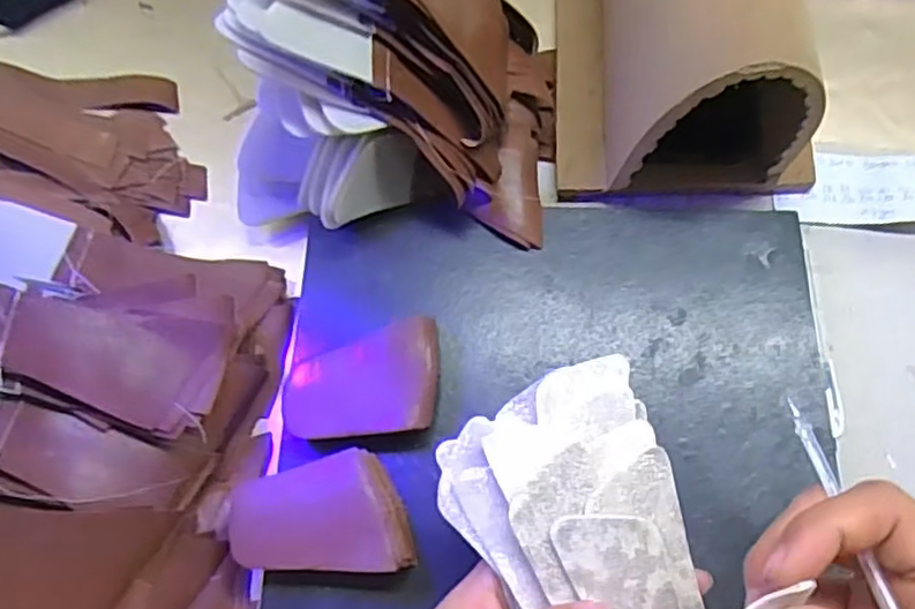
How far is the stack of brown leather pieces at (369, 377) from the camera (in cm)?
39.7
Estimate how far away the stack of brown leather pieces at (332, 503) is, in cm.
36.8
